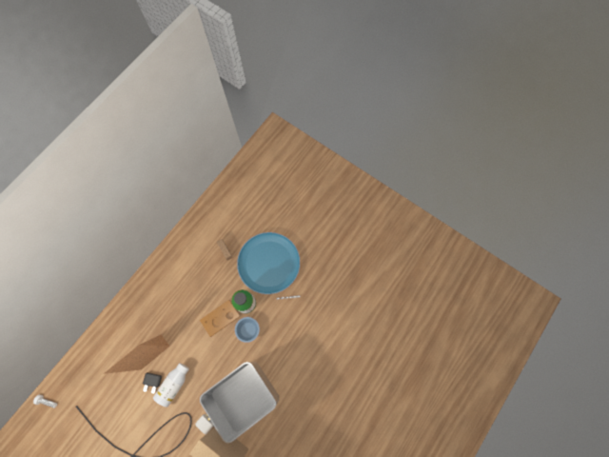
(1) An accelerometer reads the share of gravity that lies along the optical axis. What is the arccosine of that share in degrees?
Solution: 17
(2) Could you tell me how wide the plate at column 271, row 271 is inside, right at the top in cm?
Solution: 17
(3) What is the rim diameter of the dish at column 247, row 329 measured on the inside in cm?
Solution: 6
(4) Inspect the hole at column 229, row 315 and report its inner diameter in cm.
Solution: 2
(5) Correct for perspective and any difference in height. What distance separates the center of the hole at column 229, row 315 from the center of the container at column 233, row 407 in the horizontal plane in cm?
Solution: 21
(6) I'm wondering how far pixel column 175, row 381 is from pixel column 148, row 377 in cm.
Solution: 8
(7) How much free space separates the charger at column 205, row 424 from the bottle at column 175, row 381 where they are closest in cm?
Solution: 8
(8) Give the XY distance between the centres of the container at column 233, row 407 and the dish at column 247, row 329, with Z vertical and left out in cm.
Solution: 17
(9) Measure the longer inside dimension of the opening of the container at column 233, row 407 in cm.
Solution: 14
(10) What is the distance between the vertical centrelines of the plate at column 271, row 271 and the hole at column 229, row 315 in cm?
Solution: 18
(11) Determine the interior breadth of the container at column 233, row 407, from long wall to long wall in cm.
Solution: 12
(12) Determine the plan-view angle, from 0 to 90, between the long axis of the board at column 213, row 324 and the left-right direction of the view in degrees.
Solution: 36
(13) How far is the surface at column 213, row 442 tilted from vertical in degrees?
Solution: 0
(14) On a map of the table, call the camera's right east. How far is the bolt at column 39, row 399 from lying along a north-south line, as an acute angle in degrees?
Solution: 72
